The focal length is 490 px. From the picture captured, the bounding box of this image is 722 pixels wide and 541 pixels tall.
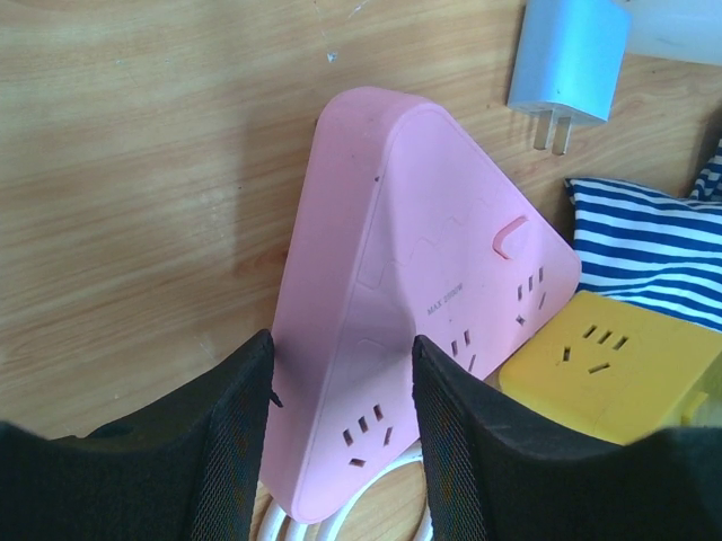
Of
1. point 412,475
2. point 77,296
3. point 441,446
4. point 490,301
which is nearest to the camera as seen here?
point 441,446

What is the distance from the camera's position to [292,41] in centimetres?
15.0

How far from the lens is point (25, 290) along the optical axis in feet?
0.41

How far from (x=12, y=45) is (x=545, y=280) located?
18.3 cm

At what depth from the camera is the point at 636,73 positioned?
25.4 cm

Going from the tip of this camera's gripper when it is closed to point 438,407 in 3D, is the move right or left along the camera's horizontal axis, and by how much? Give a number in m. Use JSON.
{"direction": "right", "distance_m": 0.022}

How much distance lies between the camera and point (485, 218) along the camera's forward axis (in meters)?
0.15

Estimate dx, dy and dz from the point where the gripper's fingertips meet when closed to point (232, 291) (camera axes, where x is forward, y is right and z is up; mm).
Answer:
(7, -36, 13)

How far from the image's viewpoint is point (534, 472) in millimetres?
50

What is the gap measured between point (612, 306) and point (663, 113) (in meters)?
0.14

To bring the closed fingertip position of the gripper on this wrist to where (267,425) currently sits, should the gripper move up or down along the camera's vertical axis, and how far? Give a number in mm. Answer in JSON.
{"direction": "down", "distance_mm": 29}

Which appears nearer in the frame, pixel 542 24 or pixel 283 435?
pixel 283 435

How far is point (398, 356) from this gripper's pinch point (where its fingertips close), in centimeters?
1.9

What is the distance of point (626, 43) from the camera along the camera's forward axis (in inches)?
8.40

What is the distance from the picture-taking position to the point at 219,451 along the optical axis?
7.9cm

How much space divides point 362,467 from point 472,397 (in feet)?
0.28

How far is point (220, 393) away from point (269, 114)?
0.09 m

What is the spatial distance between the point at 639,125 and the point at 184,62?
23.9cm

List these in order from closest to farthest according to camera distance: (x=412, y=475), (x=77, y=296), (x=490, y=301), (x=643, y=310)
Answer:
(x=77, y=296)
(x=490, y=301)
(x=643, y=310)
(x=412, y=475)

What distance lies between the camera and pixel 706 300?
27.5 cm

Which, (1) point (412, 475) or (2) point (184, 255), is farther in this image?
(1) point (412, 475)

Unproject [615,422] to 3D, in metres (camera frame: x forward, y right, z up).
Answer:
(0.161, 0.083, -0.050)

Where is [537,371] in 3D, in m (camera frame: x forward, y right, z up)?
(0.190, 0.068, -0.039)

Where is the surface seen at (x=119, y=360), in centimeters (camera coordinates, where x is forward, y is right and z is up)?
(14.1, -7.2, -2.7)

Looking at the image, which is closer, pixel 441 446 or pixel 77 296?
pixel 441 446

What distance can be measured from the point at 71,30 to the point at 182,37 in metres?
0.03

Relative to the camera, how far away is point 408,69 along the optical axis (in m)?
0.18
